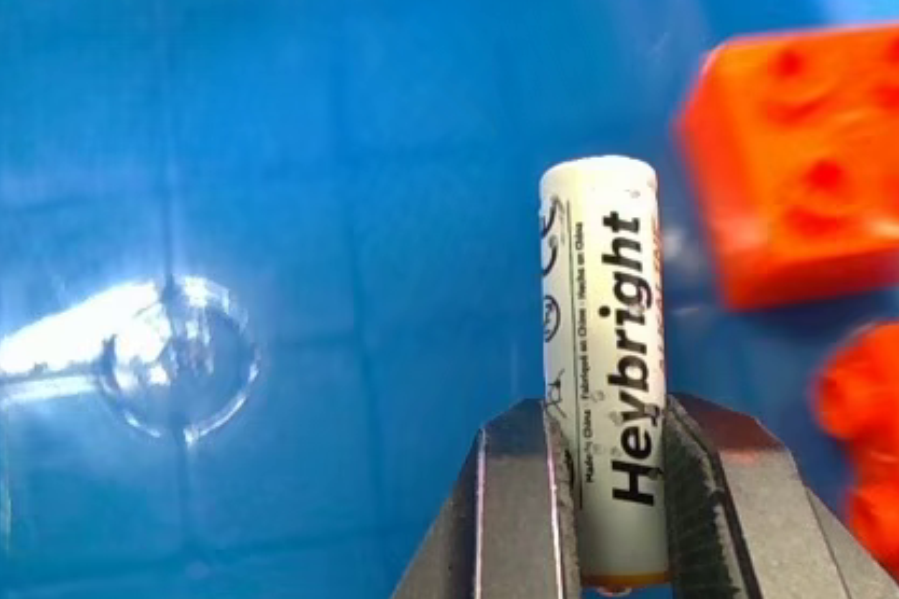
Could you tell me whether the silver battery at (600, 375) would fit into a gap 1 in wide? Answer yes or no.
Yes
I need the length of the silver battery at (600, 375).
5 cm
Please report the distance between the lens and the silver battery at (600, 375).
9 cm
